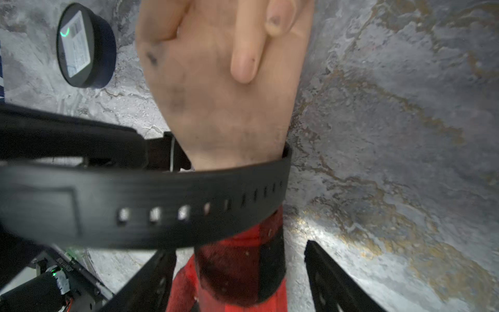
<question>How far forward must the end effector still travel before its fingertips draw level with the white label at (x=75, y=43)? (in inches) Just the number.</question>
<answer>6.3</answer>
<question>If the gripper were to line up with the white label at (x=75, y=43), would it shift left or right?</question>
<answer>left</answer>
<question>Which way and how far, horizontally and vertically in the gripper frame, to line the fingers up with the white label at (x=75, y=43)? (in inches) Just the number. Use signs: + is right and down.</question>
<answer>(-7.4, -4.0)</answer>
